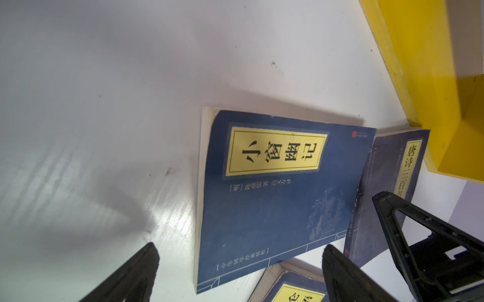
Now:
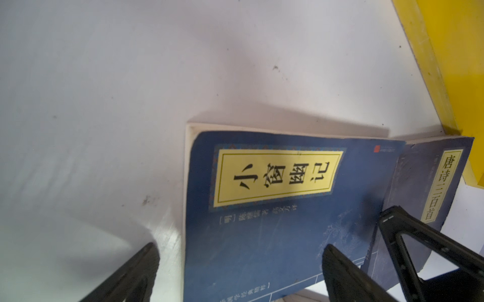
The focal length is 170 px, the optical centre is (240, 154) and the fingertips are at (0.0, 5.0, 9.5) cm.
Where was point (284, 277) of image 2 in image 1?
[280, 244]
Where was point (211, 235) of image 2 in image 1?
[223, 201]
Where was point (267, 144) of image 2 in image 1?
[268, 125]
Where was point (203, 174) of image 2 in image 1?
[219, 146]
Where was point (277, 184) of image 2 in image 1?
[275, 159]
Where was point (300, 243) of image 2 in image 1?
[292, 213]
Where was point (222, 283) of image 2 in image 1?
[230, 245]
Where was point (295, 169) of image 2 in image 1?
[289, 147]
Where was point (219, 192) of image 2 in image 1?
[230, 163]
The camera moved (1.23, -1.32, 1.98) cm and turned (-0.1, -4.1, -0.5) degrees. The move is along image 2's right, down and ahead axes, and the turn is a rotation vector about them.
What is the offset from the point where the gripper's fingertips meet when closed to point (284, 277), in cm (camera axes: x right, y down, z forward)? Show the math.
In image 1: (280, 244)
Lens distortion: small
Corrected for the turn = (280, 244) rotated by (0.1, 4.1, 0.5) degrees = (292, 246)
Parallax in y = 246 - 277 = -31 px
Pixels from centre = 246 - 154 = 92 px
Depth = (focal length · move down - pixels from centre · move ahead) / parallax = (170 · (-1.32) - 92 · 1.98) / (-31) = (-224.4 - 182.16) / (-31) = -406.56 / (-31) = 13.1 cm
Right of the camera ≈ 3.5 cm
Down from the camera ≈ 8.9 cm
Offset = (right, down, depth) - fingertips = (3.5, 8.9, 13.1) - (0.0, 5.0, 9.5) = (3.5, 3.9, 3.6) cm
Is that point where the fingertips would close? no
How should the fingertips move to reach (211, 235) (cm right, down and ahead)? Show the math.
In image 1: (223, 201)
Lens distortion: small
Corrected for the turn = (223, 201) rotated by (0.1, 4.1, 0.5) degrees = (235, 200)
Parallax in y = 200 - 235 = -35 px
Pixels from centre = 200 - 154 = 46 px
Depth = (focal length · move down - pixels from centre · move ahead) / parallax = (170 · (-1.32) - 46 · 1.98) / (-35) = (-224.4 - 91.08) / (-35) = -315.48 / (-35) = 9.0 cm
Right of the camera ≈ -1.5 cm
Down from the camera ≈ 4.0 cm
Offset = (right, down, depth) - fingertips = (-1.5, 4.0, 9.0) - (0.0, 5.0, 9.5) = (-1.5, -1.0, -0.5) cm
Is that point where the fingertips would close? maybe
